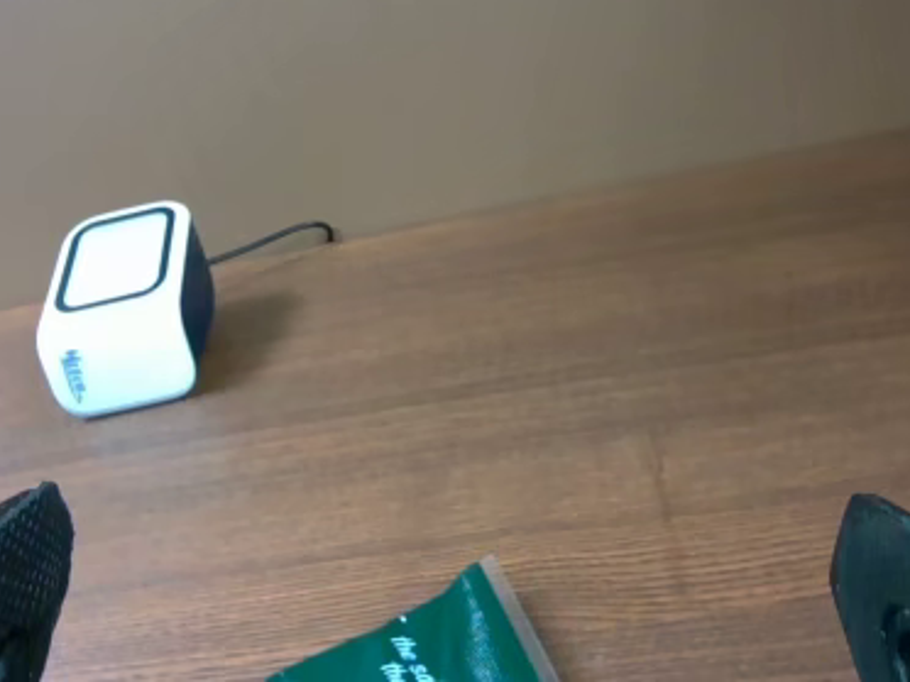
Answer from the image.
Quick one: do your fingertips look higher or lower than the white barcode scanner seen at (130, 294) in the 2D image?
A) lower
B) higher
A) lower

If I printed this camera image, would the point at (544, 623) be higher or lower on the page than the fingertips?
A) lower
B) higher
A) lower

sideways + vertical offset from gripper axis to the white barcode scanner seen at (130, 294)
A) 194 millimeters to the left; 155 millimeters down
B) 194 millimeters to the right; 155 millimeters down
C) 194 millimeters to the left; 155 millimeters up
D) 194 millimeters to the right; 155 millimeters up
A) 194 millimeters to the left; 155 millimeters down

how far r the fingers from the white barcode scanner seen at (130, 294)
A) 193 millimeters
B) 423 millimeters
B) 423 millimeters

